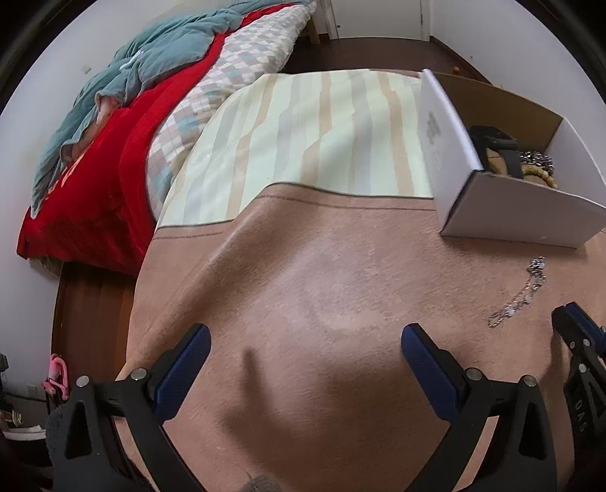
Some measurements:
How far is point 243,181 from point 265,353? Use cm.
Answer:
14.6cm
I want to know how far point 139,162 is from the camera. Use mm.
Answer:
214mm
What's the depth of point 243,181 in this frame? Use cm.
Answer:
19.8cm
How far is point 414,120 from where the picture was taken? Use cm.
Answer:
18.3cm
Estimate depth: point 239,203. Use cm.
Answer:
19.1cm
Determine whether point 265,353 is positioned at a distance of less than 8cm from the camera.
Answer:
no
